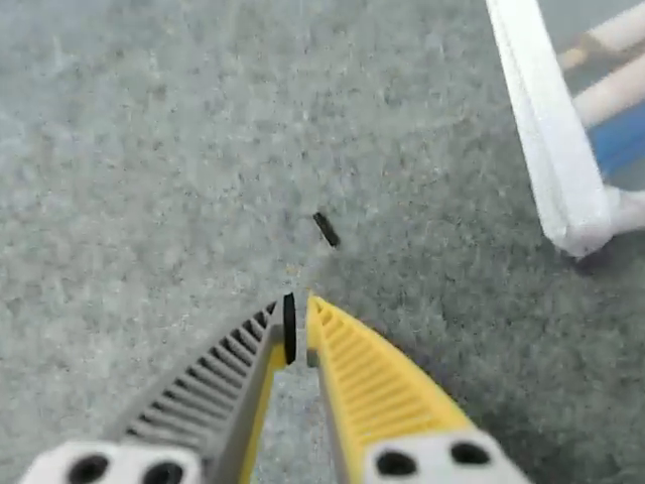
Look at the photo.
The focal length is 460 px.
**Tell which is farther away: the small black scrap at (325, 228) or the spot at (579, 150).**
The small black scrap at (325, 228)

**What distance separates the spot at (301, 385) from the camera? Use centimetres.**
Around 14.6 centimetres

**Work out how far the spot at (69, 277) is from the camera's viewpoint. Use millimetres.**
Around 163 millimetres

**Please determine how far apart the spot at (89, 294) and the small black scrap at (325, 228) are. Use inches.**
Around 3.4 inches

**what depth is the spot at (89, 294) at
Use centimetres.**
Around 16.1 centimetres

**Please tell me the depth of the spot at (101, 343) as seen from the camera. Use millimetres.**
Around 158 millimetres

